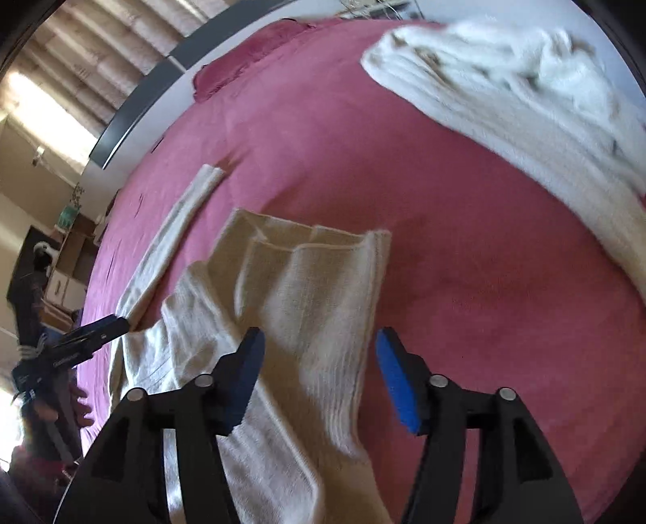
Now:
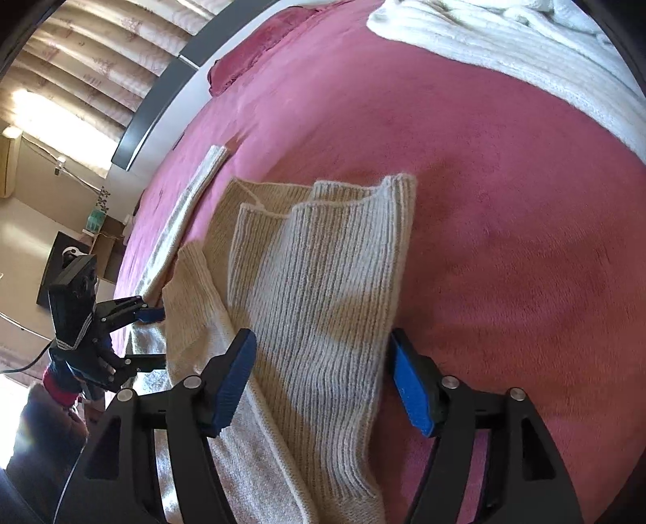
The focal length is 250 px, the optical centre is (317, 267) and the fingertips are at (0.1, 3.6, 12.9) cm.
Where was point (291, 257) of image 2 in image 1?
[295, 285]
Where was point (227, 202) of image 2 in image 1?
[232, 230]
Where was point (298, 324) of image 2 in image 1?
[301, 337]
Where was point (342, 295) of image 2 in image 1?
[335, 318]
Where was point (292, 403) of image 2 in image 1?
[297, 396]
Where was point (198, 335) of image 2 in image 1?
[205, 346]
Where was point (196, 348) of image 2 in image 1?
[203, 357]
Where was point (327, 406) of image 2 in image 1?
[323, 396]
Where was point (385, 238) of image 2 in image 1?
[367, 276]
